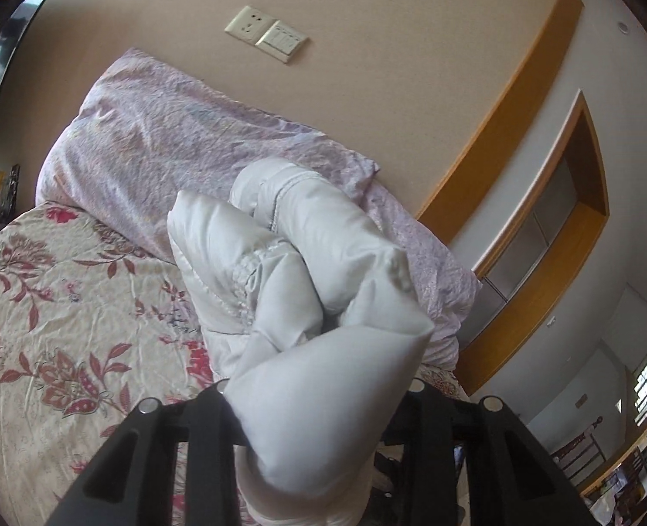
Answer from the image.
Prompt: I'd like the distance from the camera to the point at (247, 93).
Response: about 48.0 centimeters

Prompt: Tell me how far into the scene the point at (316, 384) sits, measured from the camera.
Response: about 6.3 centimeters

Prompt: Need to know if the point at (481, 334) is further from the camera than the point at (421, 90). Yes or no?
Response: yes

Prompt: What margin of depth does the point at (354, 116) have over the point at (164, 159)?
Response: about 16.7 centimeters

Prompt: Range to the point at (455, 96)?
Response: about 55.8 centimeters

